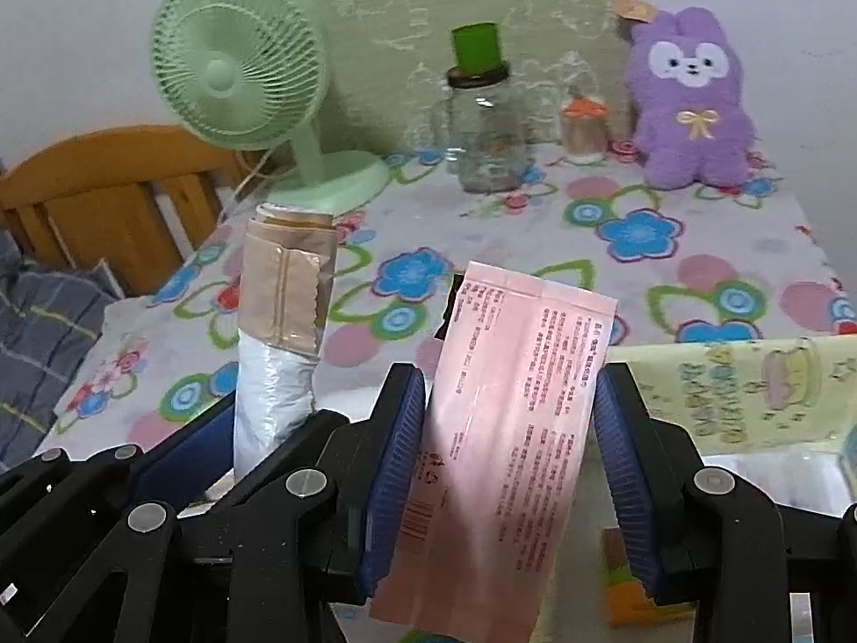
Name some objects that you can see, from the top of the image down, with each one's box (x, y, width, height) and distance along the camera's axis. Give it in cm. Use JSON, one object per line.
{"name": "purple plush toy", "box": [625, 7, 131, 183], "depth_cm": 55.3}
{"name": "glass jar", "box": [446, 62, 84, 131], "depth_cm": 59.4}
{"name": "small orange-lidded jar", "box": [560, 96, 49, 69], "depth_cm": 63.8}
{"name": "orange packet", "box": [601, 527, 94, 100], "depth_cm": 20.5}

